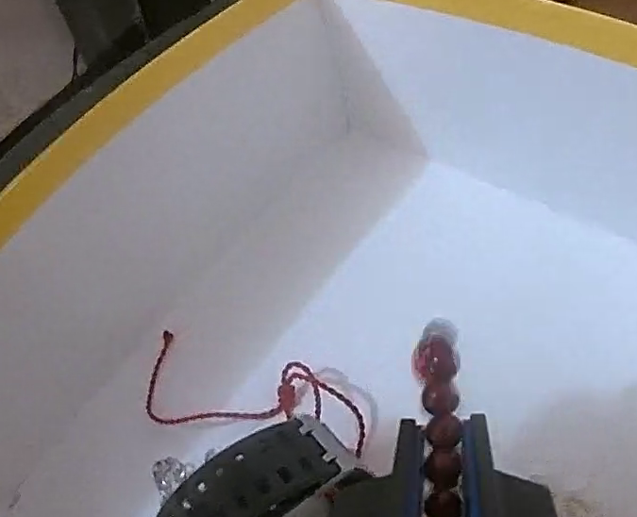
Is point x=409, y=227 out past 4.8 in from the camera? True or false?
Answer: true
Depth reading at point x=127, y=421, in inches? A rough figure will do. Tell me briefly.
Answer: Around 9 in.
Find the depth of point x=262, y=42. (in inches) A rough figure will do. Tell me briefly.
Answer: Around 10 in.
So how far is point x=610, y=63 from point x=127, y=421, in inches? A rough figure will do. Tell me briefly.
Answer: Best guess: 9 in.
Report the point-to-point distance between point x=409, y=227 and point x=117, y=384. (in inches) A rough figure will do. Answer in a sentence.
Answer: That's roughly 6 in.
How far would I have to move to get from point x=262, y=42 to point x=245, y=300 in a straight line, in inches? A rough figure will do. Tell me briefly.
Answer: About 5 in.
